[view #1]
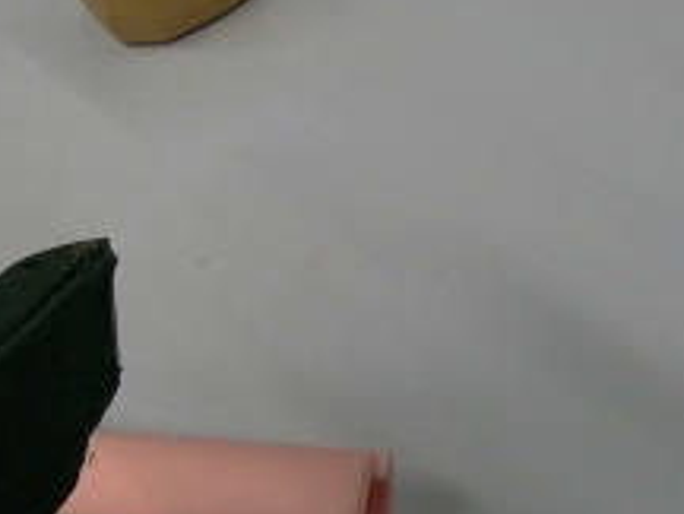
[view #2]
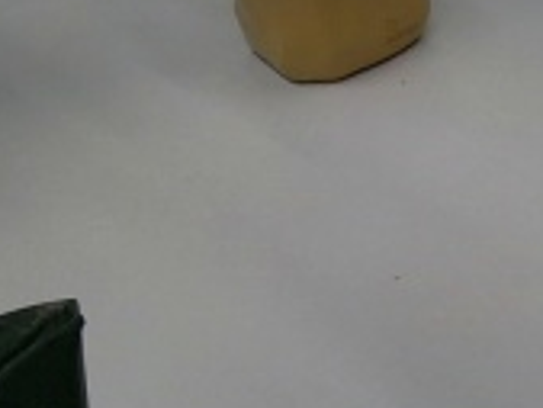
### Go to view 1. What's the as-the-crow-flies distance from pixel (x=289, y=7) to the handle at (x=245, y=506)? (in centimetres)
22.2 centimetres

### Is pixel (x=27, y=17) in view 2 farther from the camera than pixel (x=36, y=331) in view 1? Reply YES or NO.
YES

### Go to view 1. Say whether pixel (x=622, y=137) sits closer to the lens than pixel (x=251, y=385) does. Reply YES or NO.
NO

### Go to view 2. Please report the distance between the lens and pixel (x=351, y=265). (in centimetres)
22.3 centimetres

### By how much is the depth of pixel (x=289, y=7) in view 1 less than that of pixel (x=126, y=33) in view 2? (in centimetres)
7.7 centimetres

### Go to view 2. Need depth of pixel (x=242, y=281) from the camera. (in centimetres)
22.8 centimetres

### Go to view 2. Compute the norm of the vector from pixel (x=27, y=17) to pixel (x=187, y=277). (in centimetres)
24.9 centimetres

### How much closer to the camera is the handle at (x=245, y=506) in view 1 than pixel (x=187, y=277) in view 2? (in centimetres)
7.8 centimetres

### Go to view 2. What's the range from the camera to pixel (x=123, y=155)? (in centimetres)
29.6 centimetres

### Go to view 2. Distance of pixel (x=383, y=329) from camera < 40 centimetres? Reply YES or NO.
YES

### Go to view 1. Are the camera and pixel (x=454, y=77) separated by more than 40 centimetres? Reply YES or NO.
NO

